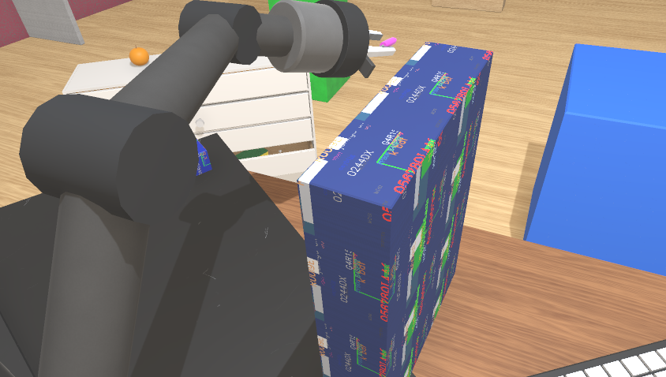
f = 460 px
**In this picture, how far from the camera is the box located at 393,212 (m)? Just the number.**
0.236

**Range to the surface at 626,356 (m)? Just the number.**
0.434

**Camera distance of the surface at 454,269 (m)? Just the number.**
0.528

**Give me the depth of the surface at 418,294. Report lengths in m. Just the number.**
0.365

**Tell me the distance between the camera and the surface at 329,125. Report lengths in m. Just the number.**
2.113

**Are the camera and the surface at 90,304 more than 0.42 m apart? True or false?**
False

